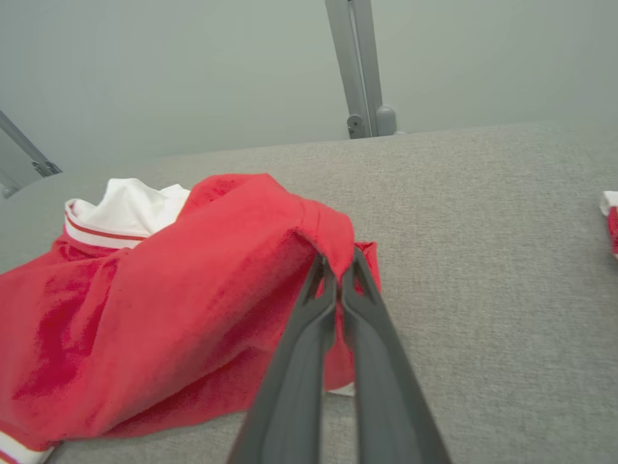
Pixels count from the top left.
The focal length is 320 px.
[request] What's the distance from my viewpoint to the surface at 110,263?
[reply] 0.234m
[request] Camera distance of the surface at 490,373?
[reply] 0.161m
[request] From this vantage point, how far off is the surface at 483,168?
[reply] 0.265m
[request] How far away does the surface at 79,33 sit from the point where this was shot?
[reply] 0.630m
